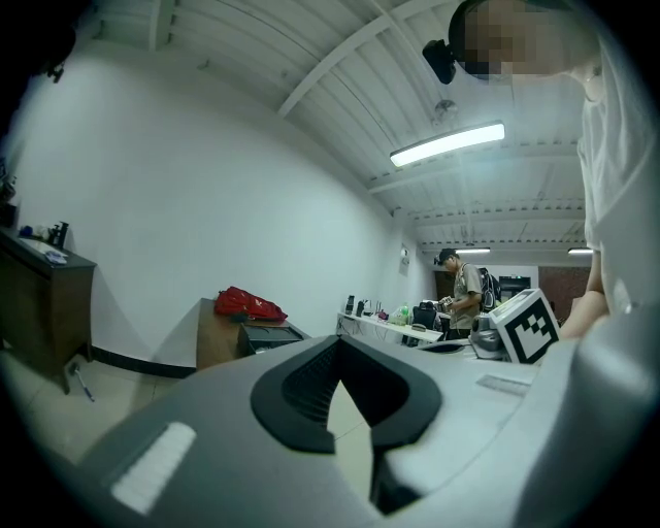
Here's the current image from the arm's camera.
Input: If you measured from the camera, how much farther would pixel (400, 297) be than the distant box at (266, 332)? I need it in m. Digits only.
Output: 2.32
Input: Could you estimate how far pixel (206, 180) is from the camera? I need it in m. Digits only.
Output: 0.95
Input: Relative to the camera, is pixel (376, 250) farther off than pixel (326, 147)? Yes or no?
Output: Yes
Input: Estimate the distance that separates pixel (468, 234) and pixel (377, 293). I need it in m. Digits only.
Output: 2.66
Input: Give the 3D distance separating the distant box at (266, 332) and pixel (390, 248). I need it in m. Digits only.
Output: 2.77
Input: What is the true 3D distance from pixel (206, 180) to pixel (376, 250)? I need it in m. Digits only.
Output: 2.47
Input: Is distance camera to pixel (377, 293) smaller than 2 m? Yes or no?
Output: No
